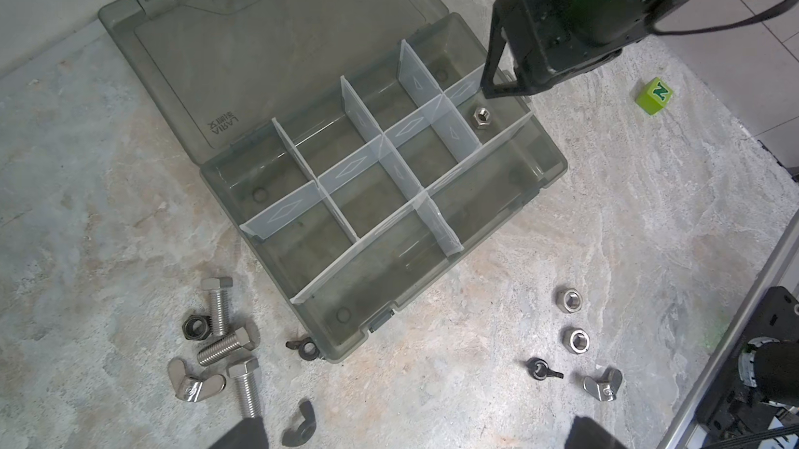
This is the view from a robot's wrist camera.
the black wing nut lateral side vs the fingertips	Left
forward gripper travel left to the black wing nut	0.13m
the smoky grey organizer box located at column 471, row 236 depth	0.35m
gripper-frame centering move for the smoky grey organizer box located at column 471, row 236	Right: 0.06m / down: 0.06m
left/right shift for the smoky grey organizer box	Right: 0.06m
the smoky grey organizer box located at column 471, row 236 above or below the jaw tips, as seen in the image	Above
